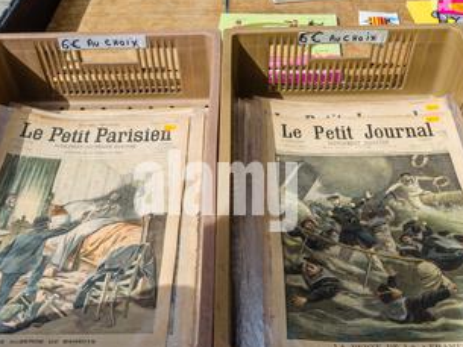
The span of the white paper sign seen at (343, 37) along its longest direction is 5.2 in.
